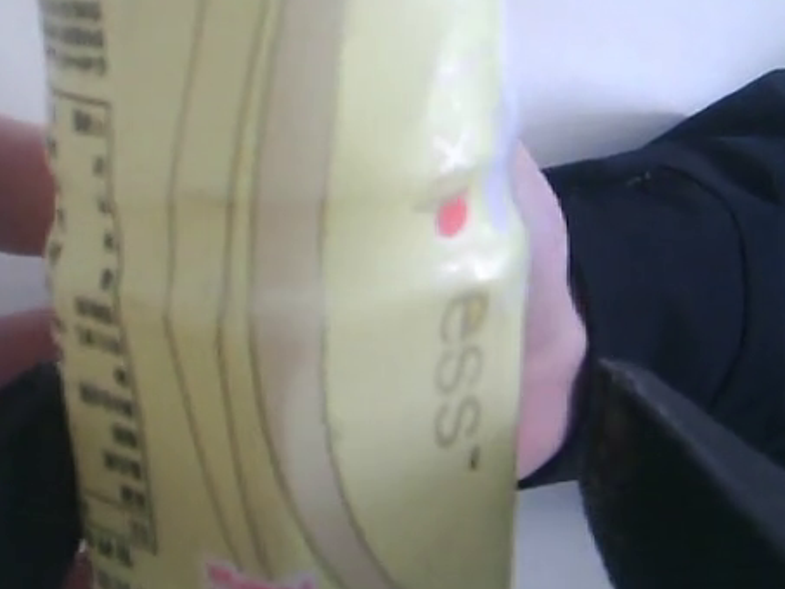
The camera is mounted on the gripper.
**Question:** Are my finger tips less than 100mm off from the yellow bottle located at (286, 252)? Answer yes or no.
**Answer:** yes

